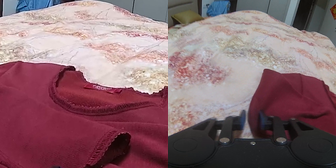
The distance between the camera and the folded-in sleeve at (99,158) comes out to 143 millimeters.
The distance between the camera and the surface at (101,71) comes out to 387 millimeters.
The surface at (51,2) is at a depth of 2483 millimeters.
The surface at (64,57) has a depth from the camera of 461 millimeters.
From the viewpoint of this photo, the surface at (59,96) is 272 millimeters away.
